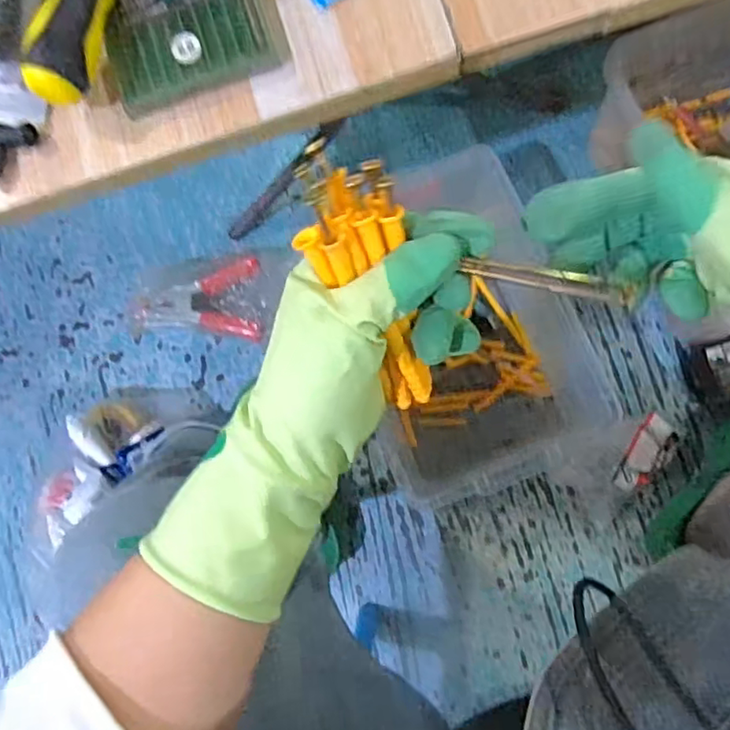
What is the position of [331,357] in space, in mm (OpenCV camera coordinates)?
(-13, -2, 245)

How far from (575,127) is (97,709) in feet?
2.646

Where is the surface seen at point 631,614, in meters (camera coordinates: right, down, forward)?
(0.149, 0.141, 0.334)

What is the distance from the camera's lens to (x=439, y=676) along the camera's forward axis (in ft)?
2.316

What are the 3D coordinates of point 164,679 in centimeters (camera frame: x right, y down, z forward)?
(-7.9, 12.4, 23.3)

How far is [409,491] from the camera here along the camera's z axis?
2.432 ft

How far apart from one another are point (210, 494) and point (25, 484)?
0.678m

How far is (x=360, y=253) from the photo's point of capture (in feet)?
0.827

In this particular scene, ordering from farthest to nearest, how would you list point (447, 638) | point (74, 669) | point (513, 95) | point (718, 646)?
point (513, 95) → point (447, 638) → point (718, 646) → point (74, 669)

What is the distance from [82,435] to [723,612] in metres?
0.649

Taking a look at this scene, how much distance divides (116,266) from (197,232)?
0.121 meters

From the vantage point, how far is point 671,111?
29.88 inches

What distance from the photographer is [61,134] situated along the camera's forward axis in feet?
1.092

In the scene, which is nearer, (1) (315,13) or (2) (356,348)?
(2) (356,348)

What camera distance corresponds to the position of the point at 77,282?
0.835 metres

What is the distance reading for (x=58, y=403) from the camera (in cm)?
81.3

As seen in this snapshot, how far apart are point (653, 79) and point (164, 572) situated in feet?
2.509

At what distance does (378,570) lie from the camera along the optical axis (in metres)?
0.736

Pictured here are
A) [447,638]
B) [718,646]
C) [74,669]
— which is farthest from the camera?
[447,638]

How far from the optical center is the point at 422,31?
0.326 meters

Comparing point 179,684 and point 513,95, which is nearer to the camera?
point 179,684

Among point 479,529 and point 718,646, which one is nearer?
point 718,646

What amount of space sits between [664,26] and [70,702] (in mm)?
790
